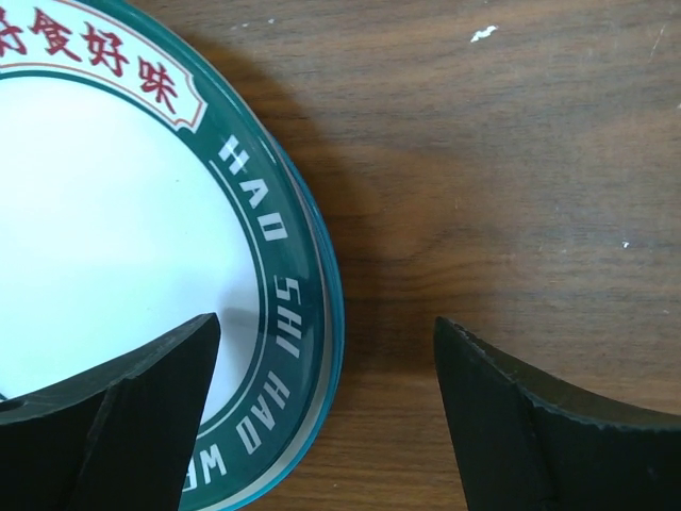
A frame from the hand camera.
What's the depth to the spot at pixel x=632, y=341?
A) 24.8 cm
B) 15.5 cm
B
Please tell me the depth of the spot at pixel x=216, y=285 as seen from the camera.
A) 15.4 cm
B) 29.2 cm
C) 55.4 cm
A
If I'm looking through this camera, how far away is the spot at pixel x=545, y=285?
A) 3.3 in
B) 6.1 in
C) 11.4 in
B
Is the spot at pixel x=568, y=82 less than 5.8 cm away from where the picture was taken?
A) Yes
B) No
B
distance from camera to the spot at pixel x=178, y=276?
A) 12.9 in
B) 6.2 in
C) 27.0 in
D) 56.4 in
B
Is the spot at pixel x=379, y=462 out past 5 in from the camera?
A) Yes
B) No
A
